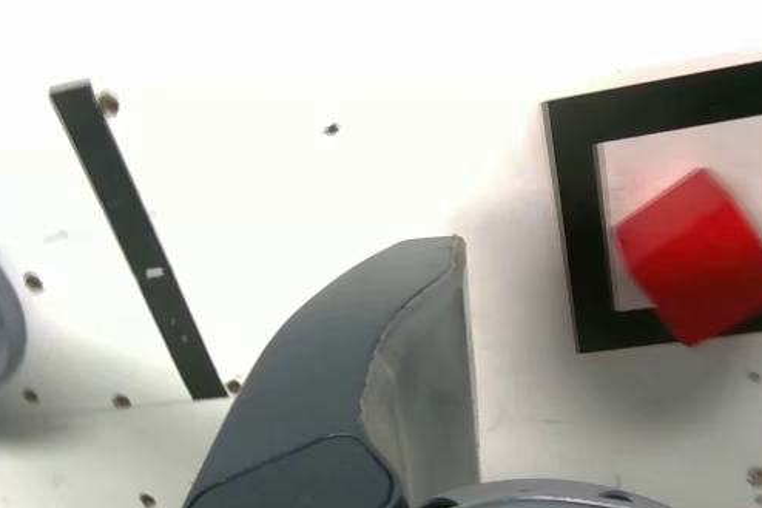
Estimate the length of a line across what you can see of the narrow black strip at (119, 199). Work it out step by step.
Physical span ≈ 14.8 cm
Edge pixels: (67, 85), (209, 397)
Span in pixels = √((209 − 67)² + (397 − 85)²) = 343 px
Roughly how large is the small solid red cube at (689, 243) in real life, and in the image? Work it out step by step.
Physical span ≈ 5.3 cm
Edge pixels: (657, 198), (743, 321)
Span in pixels = √((743 − 657)² + (321 − 198)²) = 150 px
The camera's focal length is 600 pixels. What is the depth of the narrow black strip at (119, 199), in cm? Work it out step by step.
Depth = focal length × physical span ÷ span in pixels = 600 × 14.8 ÷ 343 = 25.9 cm
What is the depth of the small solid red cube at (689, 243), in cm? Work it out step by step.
Depth = focal length × physical span ÷ span in pixels = 600 × 5.3 ÷ 150 = 21.2 cm
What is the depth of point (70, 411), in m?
0.31
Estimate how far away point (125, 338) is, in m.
0.28
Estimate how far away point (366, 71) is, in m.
0.22
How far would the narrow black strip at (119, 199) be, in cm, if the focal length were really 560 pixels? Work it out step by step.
Depth = focal length × physical span ÷ span in pixels = 560 × 14.8 ÷ 343 = 24.2 cm
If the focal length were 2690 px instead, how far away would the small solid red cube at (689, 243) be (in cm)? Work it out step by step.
Depth = focal length × physical span ÷ span in pixels = 2690 × 5.3 ÷ 150 = 95.0 cm
